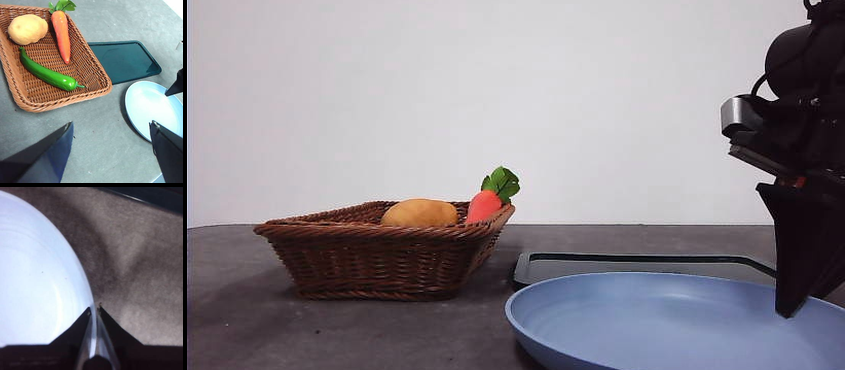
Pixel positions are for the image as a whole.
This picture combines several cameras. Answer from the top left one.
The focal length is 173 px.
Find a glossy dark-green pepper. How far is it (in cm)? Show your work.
Pixel: (48, 74)
Edge pixels: (20, 56), (74, 89)
Span in pixels = sqrt((74 - 20)^2 + (89 - 56)^2) = 63 px
Physical span: about 13.5 cm
Depth = focal length * physical span / span in pixels = 173 * 13.5 / 63 = 37.1 cm
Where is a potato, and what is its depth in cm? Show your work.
Pixel: (27, 29)
Edge pixels: (8, 33), (47, 24)
Span in pixels = sqrt((47 - 8)^2 + (33 - 24)^2) = 40 px
Physical span: about 9.0 cm
Depth = focal length * physical span / span in pixels = 173 * 9.0 / 40 = 38.9 cm
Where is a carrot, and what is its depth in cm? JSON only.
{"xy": [61, 32], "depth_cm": 43.4}
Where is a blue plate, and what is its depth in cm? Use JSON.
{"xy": [154, 115], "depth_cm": 47.3}
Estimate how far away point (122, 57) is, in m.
0.56
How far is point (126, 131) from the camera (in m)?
0.40
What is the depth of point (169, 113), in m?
0.50
